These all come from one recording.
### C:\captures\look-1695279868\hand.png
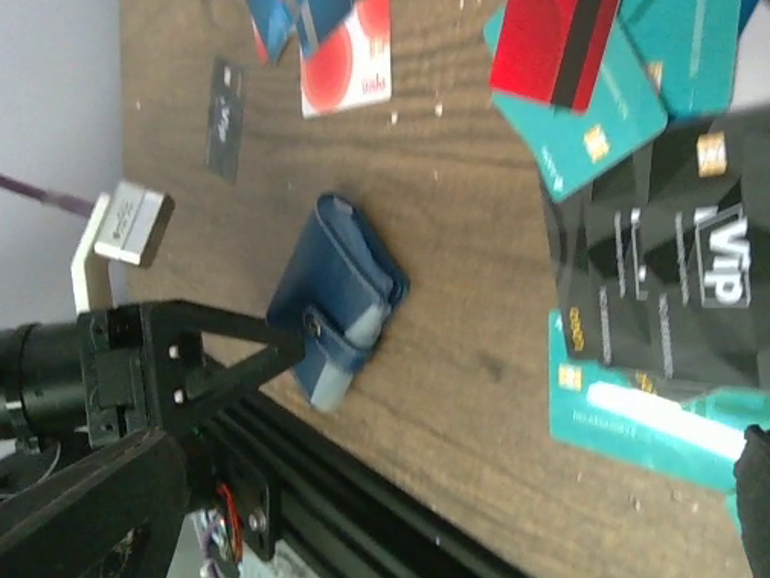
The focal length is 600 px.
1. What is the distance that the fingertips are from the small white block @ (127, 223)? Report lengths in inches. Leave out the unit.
11.1
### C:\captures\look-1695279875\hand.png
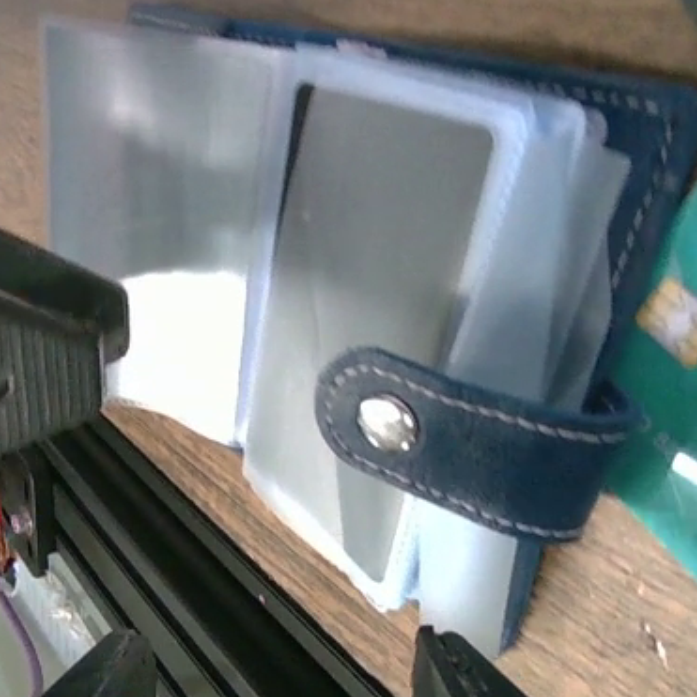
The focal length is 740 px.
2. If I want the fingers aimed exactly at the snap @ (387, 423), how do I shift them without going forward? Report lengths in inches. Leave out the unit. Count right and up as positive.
+0.6, +0.9
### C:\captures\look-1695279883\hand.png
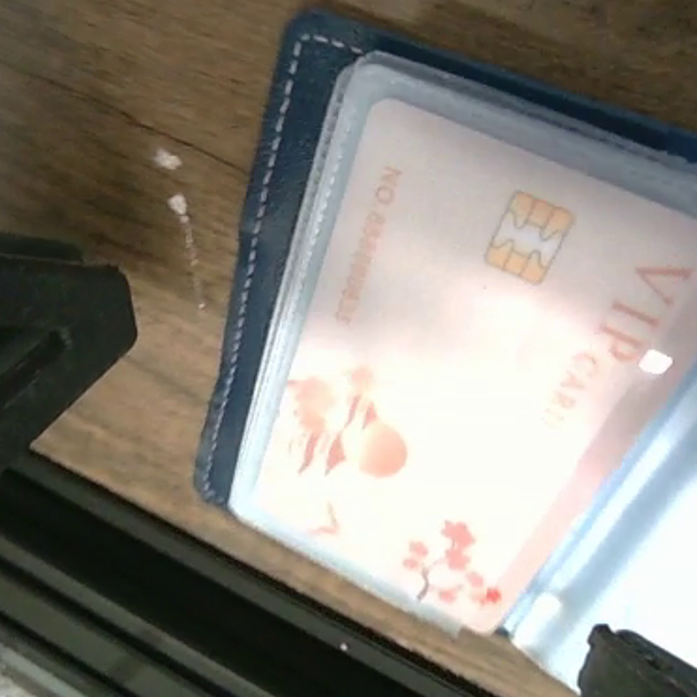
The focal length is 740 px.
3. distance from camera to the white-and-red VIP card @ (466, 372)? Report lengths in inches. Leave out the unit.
4.6
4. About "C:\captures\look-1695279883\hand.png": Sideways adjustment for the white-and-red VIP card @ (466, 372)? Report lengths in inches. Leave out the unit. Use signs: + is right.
+1.1
